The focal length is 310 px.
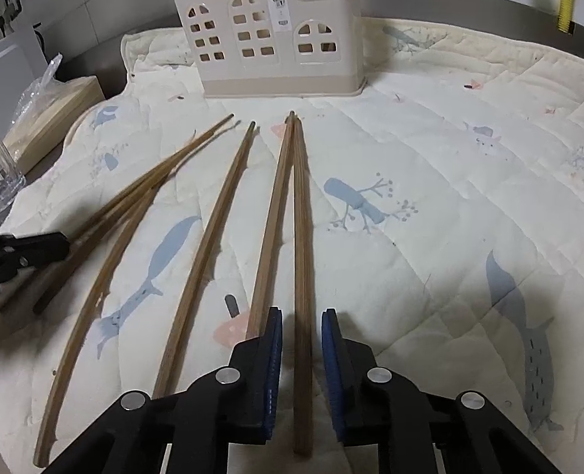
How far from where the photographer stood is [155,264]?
171 millimetres

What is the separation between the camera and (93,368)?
0.422 ft

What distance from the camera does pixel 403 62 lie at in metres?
0.306

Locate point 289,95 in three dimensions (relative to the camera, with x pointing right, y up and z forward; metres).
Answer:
(-0.003, 0.147, 0.297)

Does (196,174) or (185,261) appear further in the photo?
(196,174)

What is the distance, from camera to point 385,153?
0.208 m

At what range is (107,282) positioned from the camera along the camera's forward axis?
0.551ft

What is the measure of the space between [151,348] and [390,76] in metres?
0.341

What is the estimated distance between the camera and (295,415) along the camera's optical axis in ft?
0.342

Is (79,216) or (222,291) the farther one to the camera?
(79,216)

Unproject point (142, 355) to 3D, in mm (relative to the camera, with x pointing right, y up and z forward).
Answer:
(-74, -58, 132)

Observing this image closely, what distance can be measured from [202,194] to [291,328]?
121 mm

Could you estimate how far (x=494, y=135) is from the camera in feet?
0.687

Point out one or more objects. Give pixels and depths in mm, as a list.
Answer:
- beige holder [274, 35]: 250 mm

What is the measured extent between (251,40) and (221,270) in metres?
0.235

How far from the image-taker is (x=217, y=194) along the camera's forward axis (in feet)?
0.676

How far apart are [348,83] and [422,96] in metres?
0.076

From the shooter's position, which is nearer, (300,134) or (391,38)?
(300,134)
